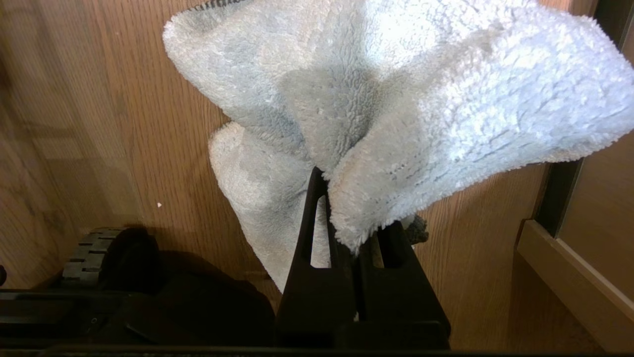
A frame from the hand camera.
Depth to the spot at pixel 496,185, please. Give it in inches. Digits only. 14.5
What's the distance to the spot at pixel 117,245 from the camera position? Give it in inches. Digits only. 17.2
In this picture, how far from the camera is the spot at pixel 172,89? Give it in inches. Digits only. 16.5
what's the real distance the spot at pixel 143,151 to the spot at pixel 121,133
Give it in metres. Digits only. 0.038
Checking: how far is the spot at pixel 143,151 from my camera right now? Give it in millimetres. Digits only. 458
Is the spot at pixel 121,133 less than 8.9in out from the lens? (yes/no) no
